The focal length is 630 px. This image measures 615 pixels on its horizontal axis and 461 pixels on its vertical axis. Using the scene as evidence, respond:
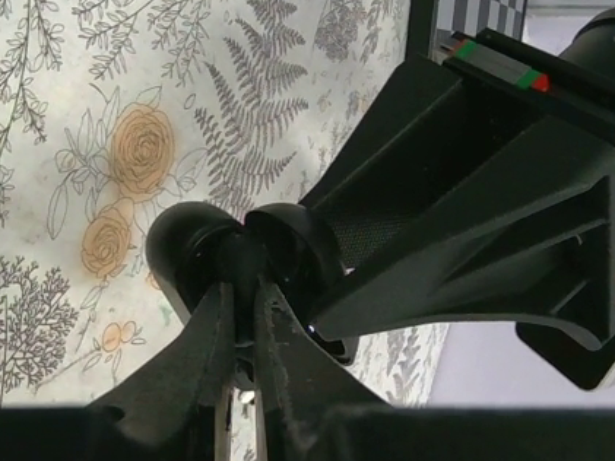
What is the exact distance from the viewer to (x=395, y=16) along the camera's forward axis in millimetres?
465

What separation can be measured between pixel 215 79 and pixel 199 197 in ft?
0.18

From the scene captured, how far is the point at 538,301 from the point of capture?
200 mm

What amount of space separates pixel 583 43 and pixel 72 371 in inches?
8.68

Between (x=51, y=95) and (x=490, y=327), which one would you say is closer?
(x=51, y=95)

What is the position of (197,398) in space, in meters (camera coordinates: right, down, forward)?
(-0.014, 0.021, 0.078)

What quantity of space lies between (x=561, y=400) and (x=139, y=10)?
63.5cm

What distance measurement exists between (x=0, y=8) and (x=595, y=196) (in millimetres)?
181

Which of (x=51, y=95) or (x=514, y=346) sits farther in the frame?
(x=514, y=346)

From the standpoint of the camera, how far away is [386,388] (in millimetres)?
616

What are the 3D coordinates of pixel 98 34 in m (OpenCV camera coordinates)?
(-0.078, -0.073, 0.227)

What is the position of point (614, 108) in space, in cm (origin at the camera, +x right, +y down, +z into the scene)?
(7.7, -3.1, 16.6)

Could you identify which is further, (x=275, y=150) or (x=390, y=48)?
(x=390, y=48)

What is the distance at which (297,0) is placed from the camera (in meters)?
0.34

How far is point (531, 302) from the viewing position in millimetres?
198

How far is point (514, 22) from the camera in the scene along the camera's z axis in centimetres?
69.8

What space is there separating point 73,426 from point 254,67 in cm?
30.4

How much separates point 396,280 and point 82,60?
14.2cm

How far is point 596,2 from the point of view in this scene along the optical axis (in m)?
0.82

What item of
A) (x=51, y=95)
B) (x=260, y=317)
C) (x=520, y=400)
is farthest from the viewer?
(x=520, y=400)

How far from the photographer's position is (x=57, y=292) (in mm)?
234

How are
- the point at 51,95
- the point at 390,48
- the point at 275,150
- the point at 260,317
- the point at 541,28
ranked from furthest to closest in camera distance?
the point at 541,28 → the point at 390,48 → the point at 275,150 → the point at 51,95 → the point at 260,317

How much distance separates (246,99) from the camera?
1.047ft
